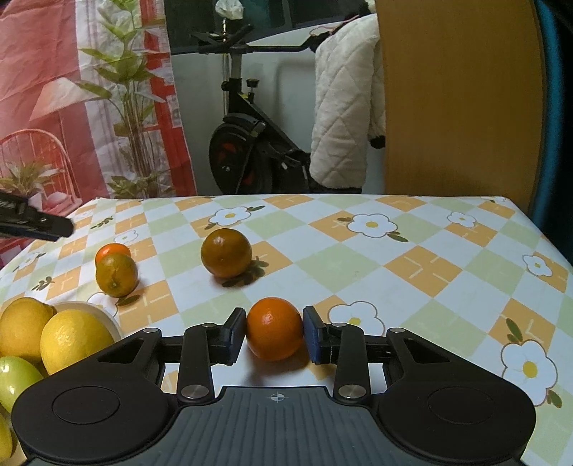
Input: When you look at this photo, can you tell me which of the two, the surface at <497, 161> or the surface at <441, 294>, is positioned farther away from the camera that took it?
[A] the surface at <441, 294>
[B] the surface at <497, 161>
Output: B
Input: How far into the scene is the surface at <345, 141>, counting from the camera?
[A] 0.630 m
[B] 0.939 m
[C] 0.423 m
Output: A
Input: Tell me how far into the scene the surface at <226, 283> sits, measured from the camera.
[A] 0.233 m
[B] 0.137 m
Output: A
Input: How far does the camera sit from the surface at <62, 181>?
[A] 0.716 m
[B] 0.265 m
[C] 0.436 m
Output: A
